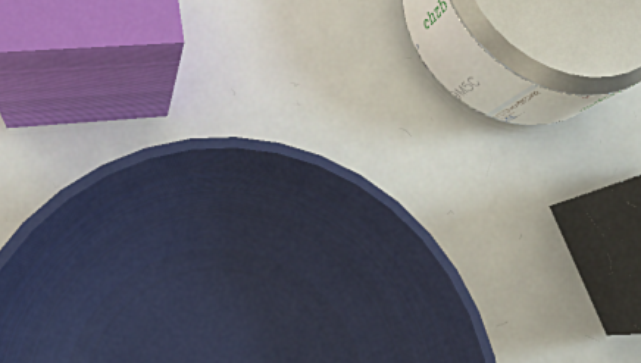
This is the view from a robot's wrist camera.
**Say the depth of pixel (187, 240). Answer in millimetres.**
178

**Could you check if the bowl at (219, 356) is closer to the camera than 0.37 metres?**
yes

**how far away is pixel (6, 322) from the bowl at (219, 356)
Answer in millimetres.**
62

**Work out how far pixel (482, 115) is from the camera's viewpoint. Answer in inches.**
9.2

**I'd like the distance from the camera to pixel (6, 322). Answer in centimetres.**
14.3

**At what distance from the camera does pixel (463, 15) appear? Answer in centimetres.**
20.3

